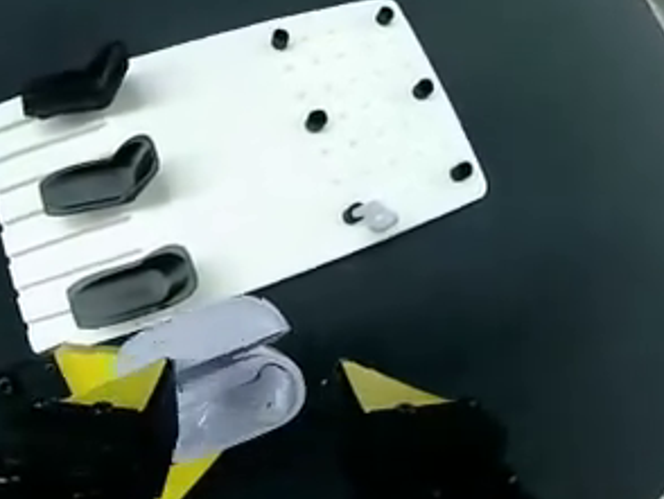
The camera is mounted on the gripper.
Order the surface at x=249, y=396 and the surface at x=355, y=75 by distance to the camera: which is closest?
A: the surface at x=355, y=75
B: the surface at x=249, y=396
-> B
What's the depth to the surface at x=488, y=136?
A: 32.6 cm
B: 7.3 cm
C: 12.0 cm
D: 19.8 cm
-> A
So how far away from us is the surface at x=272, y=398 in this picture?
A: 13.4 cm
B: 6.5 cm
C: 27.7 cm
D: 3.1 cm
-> A
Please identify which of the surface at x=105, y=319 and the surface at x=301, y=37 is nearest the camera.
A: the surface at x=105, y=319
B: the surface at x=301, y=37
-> A
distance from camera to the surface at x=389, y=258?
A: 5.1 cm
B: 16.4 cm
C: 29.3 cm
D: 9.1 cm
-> C
